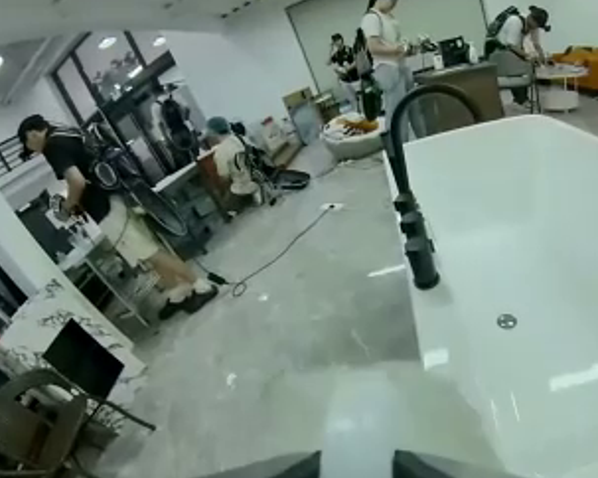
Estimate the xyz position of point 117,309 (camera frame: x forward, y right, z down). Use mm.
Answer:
(2313, -1510, 507)

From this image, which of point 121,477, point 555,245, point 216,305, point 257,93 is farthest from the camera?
point 257,93

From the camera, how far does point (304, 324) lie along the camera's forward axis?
4.646ft

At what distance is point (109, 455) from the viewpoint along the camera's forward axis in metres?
1.264

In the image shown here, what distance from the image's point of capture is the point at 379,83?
251.5 centimetres

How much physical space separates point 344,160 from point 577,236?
10.020ft

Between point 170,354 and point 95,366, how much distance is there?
0.457m

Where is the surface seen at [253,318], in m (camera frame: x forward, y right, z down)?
(1.669, -0.267, 0.444)

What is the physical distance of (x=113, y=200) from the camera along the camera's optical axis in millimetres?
1780

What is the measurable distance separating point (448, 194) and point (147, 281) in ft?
7.530

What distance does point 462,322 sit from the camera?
381 millimetres

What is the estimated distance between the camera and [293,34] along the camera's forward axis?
5.528 meters

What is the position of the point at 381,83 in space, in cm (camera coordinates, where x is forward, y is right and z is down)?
(249.8, 66.6, -137.9)

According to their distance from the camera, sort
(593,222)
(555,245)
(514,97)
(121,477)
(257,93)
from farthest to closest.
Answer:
(257,93)
(514,97)
(121,477)
(555,245)
(593,222)

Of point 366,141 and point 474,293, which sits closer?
point 474,293

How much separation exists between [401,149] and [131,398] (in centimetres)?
189.8

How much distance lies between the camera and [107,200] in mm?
1765

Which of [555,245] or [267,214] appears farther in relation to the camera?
[267,214]

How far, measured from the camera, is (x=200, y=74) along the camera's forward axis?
240.04 inches

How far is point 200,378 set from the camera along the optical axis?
4.732ft

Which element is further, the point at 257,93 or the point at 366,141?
the point at 257,93

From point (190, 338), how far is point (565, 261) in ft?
6.613

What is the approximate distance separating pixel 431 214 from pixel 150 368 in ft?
6.138
